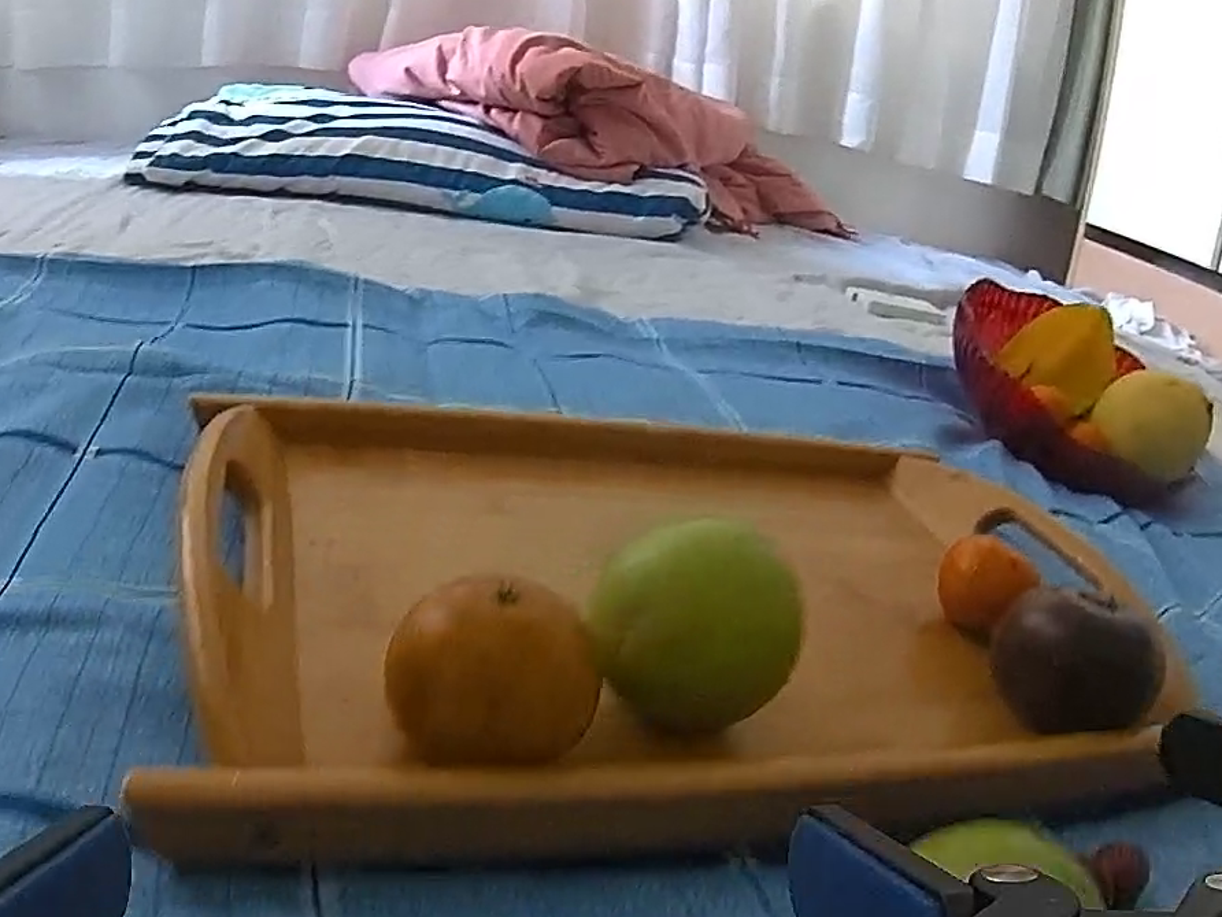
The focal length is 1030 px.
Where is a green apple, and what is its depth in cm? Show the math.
Position in the image: (699, 620)
Endpoints: (613, 689), (784, 558)
Span in the image = sqrt((784 - 613)^2 + (689 - 558)^2) = 215 px
Physical span: about 5.8 cm
Depth = focal length * physical span / span in the image = 1030 * 5.8 / 215 = 27.8 cm
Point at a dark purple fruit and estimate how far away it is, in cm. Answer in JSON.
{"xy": [1076, 664], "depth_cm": 28.8}
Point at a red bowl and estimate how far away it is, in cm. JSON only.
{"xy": [989, 348], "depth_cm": 65.2}
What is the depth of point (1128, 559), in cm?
46.0
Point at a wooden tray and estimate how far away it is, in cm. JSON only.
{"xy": [334, 496], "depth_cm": 39.5}
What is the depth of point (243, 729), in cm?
23.7
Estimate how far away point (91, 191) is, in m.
1.072
